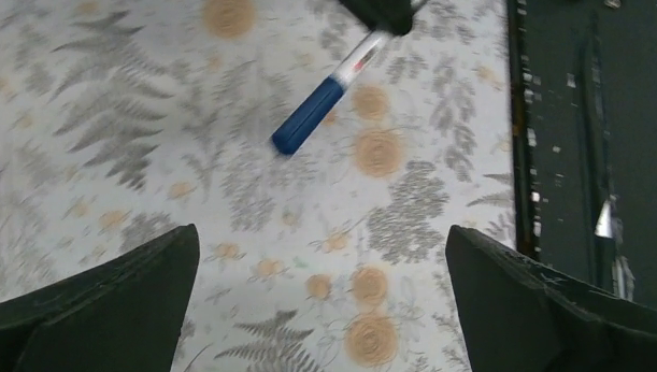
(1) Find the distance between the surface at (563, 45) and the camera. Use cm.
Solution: approx. 38.4 centimeters
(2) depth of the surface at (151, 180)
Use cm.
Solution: approx. 37.2 centimeters
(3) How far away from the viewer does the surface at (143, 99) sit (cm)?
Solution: approx. 38.0 centimeters
